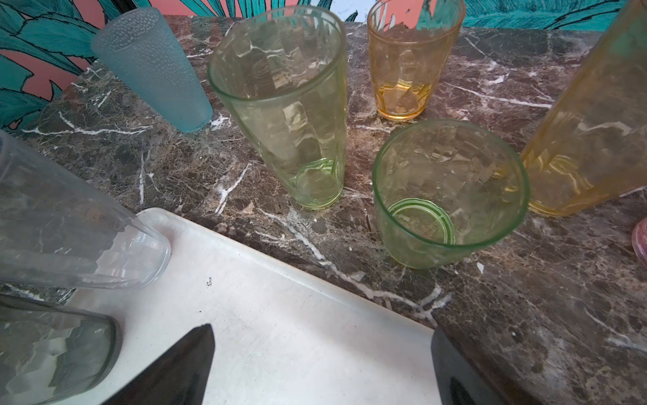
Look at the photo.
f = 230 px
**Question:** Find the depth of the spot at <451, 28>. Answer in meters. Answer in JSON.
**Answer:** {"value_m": 0.191}

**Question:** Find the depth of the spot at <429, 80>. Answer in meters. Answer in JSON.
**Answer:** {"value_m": 0.230}

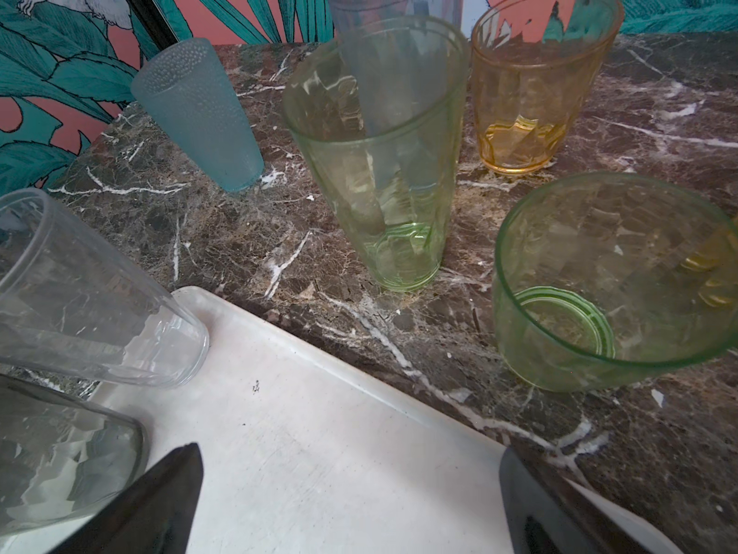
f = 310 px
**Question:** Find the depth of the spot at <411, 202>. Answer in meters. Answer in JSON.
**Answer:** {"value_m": 0.155}

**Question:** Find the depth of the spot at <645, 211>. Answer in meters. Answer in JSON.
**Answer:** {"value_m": 0.148}

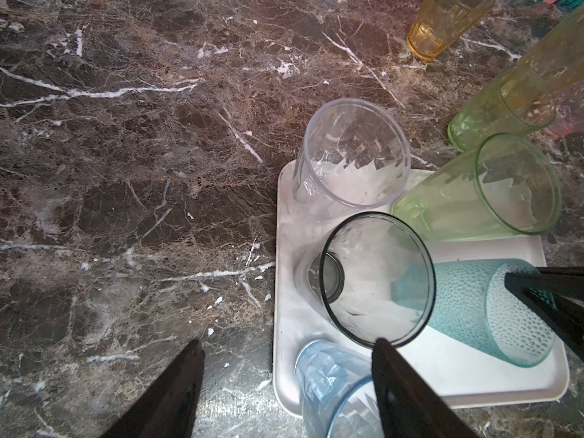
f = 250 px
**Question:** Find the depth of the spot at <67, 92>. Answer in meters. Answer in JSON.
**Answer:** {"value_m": 0.288}

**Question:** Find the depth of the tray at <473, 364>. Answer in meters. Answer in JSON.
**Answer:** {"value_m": 0.316}

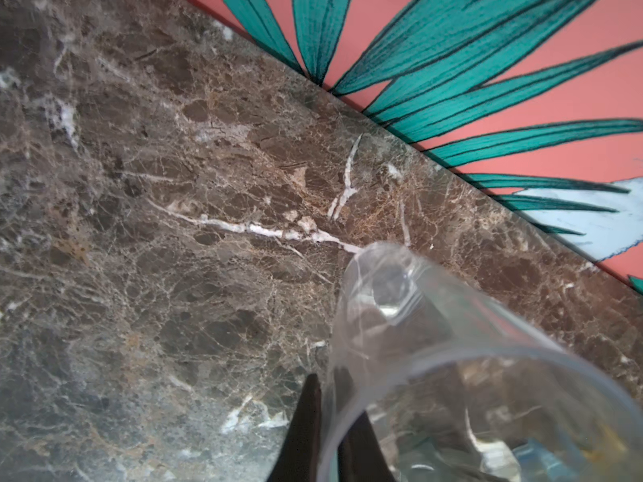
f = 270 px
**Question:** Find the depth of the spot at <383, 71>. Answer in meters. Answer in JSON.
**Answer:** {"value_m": 0.189}

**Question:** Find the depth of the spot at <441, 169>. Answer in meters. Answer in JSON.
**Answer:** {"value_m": 0.237}

